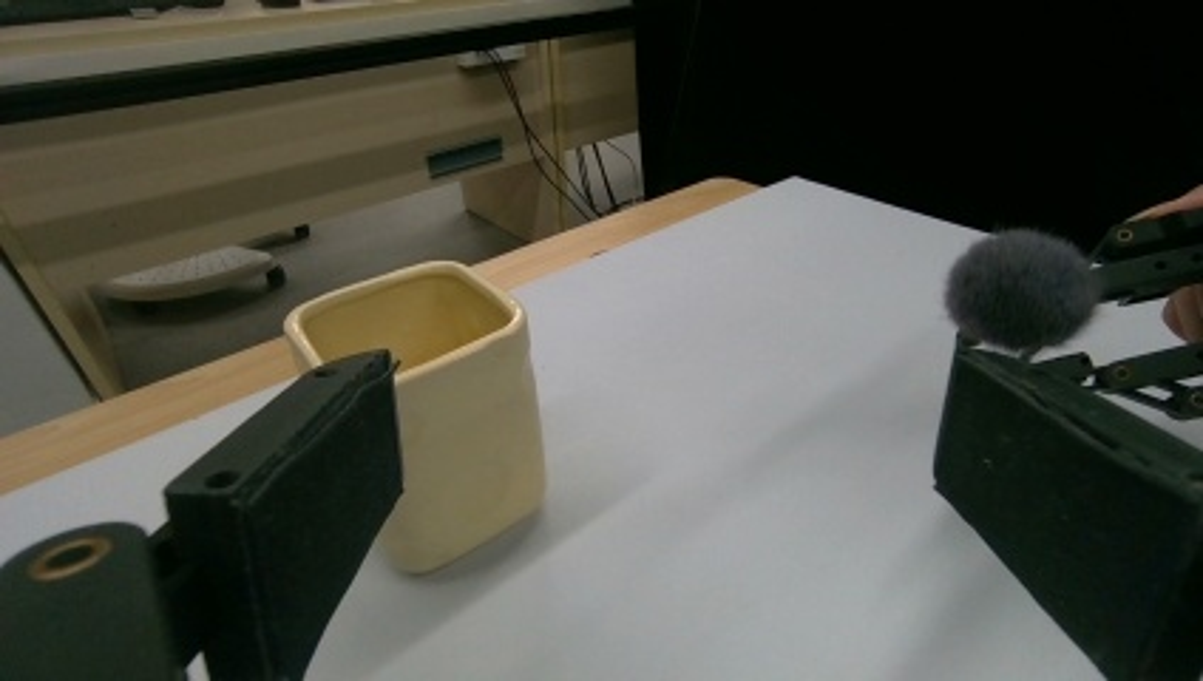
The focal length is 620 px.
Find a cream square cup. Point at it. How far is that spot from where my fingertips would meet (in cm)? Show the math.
Where the fingertips would meet: pixel (658, 375), depth ≈ 11.2 cm
Cream square cup: pixel (427, 310), depth ≈ 29.4 cm
Ahead = object depth − fingertip depth = 29.4 − 11.2 = 18.2 cm
Right of the fingertips ≈ -9.3 cm
Down from the fingertips ≈ -2.0 cm
Total distance = √(ahead² + right² + down²) = √(18.2² + (-9.3)² + (-2.0)²) = 20.5 cm
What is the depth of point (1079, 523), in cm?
6.7
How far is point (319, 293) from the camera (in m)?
1.778
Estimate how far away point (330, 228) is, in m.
2.165
